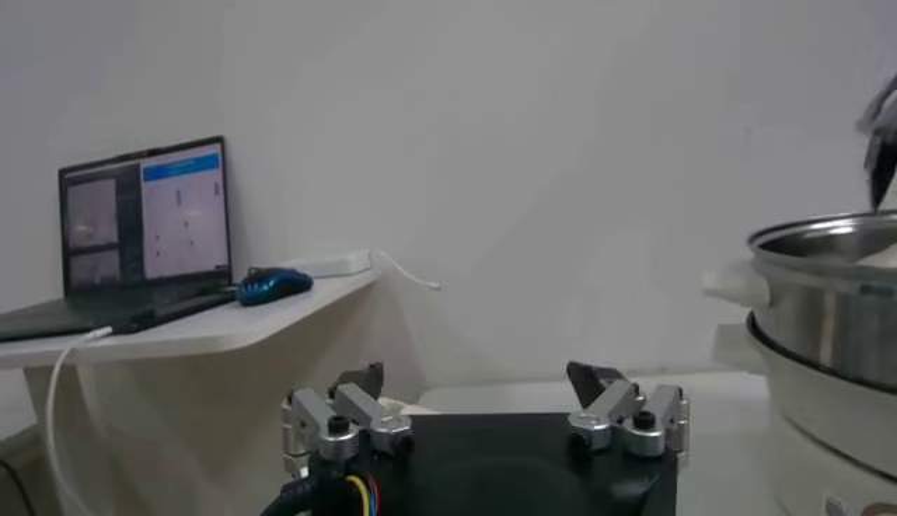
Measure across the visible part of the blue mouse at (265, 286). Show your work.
True size ≈ 8.1 cm
Opposite edges: (238, 286), (311, 286)
Size in the image = 311 − 238 = 73 px
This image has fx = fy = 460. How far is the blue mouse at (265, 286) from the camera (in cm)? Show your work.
Depth = focal length × true size / size in the image = 460 × 8.1 / 73 = 51.0 cm
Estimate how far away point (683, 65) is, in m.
0.597
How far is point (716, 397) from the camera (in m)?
0.580
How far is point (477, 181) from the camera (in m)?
0.677
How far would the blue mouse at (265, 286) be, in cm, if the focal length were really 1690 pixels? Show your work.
Depth = focal length × true size / size in the image = 1690 × 8.1 / 73 = 187.5 cm
